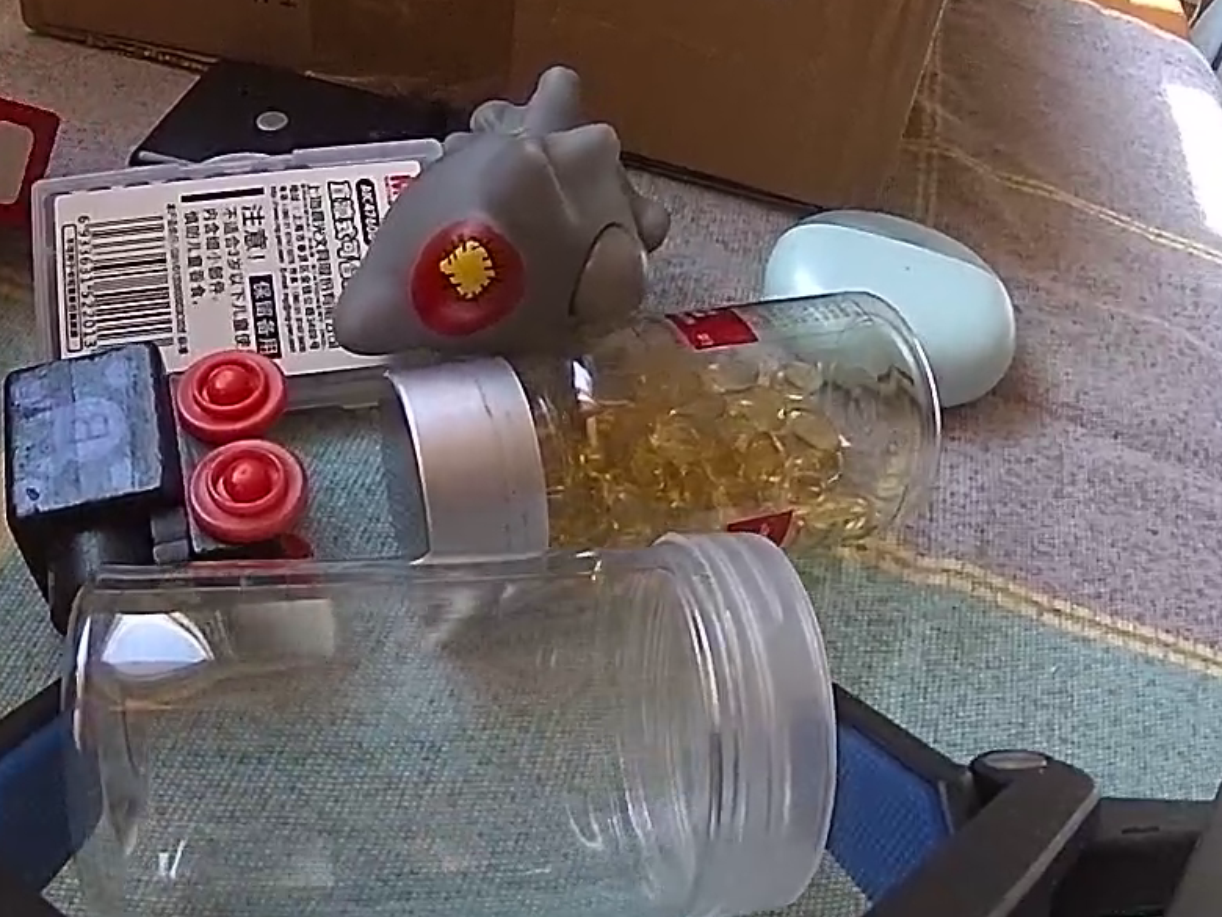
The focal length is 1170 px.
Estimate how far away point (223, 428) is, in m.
0.192
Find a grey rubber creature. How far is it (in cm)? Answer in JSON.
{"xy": [522, 239], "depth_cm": 18.8}
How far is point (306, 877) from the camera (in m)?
0.109
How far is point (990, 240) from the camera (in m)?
0.290
